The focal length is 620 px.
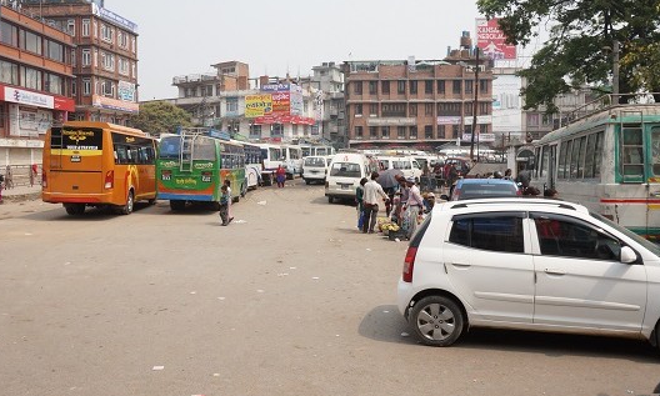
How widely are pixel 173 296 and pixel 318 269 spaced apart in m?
3.24

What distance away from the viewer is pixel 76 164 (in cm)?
1840

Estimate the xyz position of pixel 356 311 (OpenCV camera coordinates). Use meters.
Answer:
(0.35, 1.48, 8.18)

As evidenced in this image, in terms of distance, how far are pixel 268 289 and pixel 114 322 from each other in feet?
8.71

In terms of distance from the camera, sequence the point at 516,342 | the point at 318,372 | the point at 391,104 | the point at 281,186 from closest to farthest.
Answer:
the point at 318,372, the point at 516,342, the point at 281,186, the point at 391,104

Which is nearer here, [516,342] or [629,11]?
[516,342]

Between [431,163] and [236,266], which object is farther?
[431,163]

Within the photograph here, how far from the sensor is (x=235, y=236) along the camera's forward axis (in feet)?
52.3

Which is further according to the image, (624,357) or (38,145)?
(38,145)

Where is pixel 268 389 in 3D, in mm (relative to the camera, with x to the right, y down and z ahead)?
(-524, 1615, 5316)

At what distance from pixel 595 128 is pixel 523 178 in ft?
32.0

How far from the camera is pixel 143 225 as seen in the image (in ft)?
59.1

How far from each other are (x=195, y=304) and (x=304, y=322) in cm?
174

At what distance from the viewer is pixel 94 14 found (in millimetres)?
54734

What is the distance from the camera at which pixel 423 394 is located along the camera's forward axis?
527cm

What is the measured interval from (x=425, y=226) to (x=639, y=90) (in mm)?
18517

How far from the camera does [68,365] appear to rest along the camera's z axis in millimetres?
5893

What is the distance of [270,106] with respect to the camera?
6751 centimetres

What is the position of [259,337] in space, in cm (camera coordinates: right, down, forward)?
(-77, 153, 687)

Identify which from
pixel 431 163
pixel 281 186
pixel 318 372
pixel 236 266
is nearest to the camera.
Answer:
pixel 318 372

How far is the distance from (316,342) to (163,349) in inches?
63.1

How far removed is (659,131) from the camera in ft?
35.2

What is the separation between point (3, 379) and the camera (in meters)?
5.51
